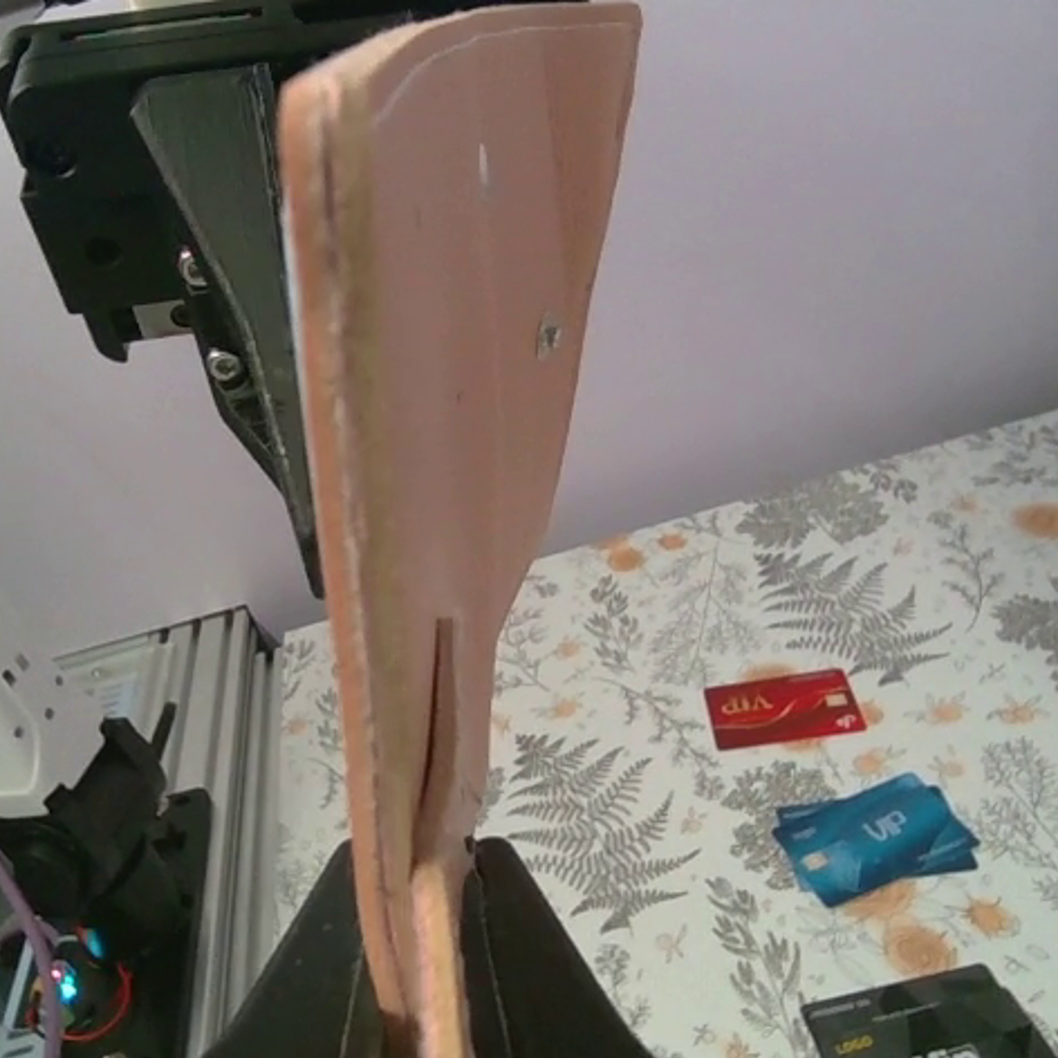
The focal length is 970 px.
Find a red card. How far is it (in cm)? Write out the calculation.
Position in the image: (787, 707)
Edge pixels: (711, 720), (855, 699)
Size in the image = √((855 − 711)² + (720 − 699)²) = 146 px
Physical size ≈ 8.5 cm
Distance = focal length × physical size / size in the image = 970 × 8.5 / 146 = 56.5 cm
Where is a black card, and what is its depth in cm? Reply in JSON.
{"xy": [940, 1025], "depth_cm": 41.6}
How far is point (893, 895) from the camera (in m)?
0.470
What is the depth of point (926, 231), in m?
0.705
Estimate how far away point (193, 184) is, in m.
0.138
